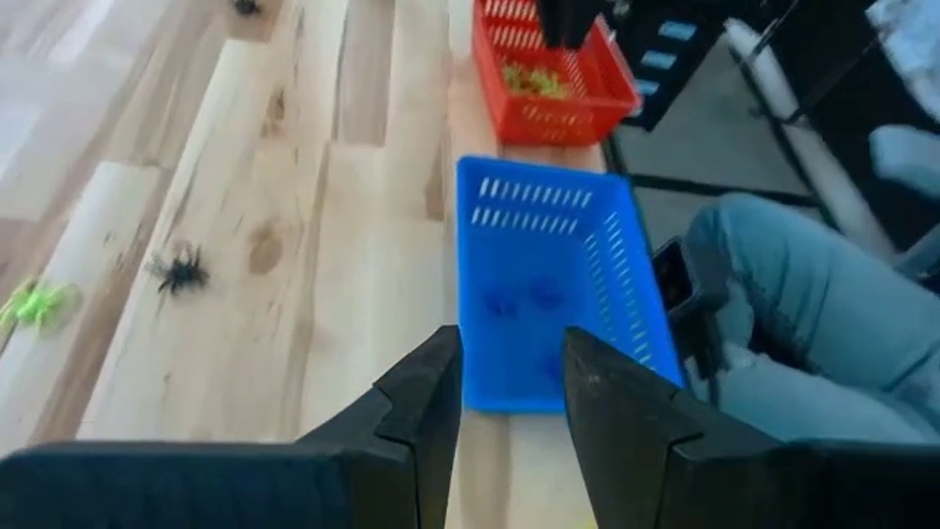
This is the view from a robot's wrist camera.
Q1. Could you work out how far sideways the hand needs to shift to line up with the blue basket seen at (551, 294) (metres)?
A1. right 0.042 m

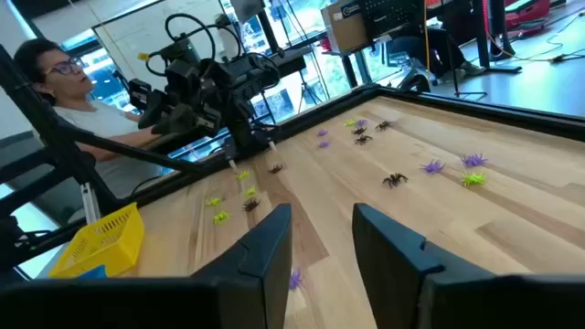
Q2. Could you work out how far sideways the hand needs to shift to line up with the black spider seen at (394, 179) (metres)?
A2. right 0.126 m

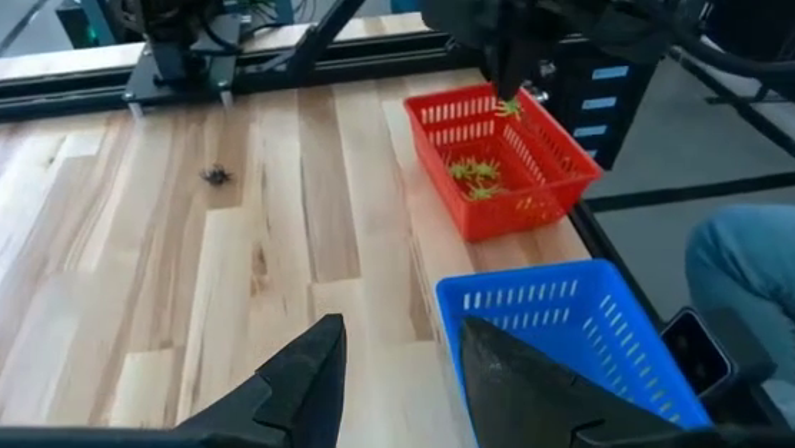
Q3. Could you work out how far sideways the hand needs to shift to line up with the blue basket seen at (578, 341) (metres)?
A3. right 0.134 m

